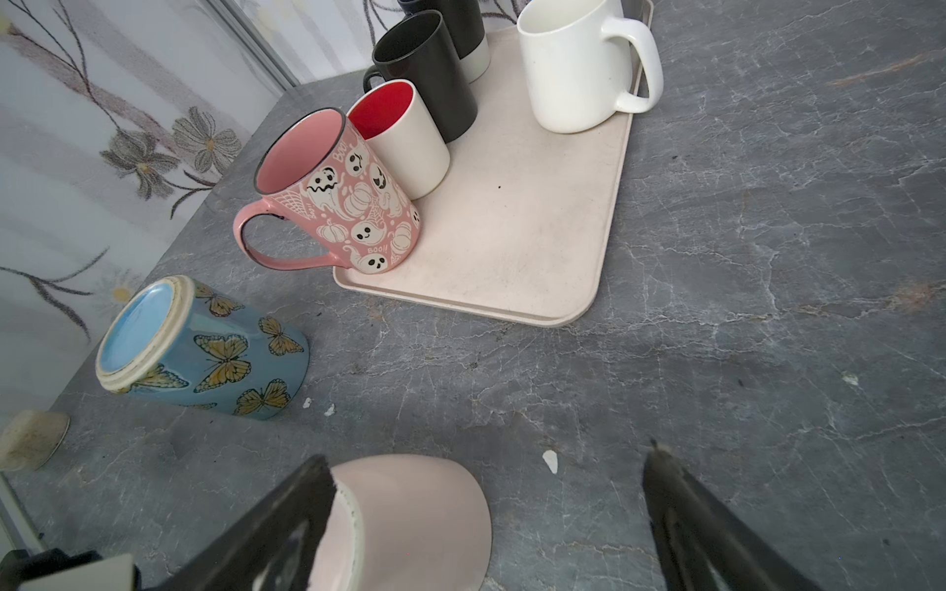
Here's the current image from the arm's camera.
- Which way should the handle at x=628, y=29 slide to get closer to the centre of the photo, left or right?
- Left.
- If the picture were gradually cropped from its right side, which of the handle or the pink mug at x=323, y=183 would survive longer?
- The pink mug.
